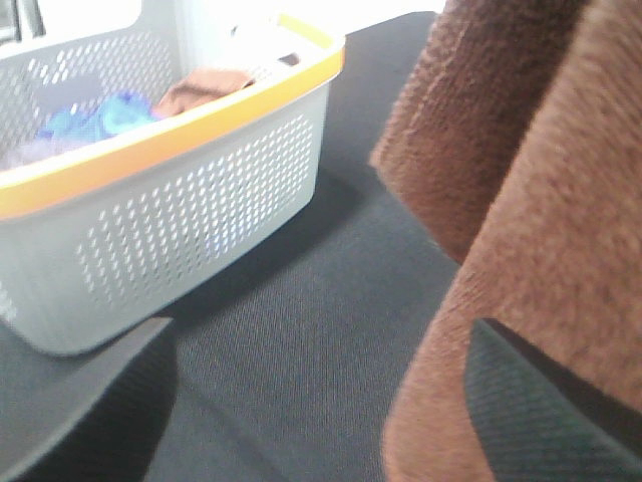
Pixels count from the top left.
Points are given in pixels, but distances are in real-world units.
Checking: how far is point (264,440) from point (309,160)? About 233 mm
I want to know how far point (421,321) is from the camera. About 429 mm
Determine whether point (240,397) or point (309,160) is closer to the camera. Point (240,397)
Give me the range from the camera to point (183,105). About 572 mm
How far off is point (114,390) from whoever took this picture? About 85 mm
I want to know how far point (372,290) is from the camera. About 450 mm
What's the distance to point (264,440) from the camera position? About 347 mm
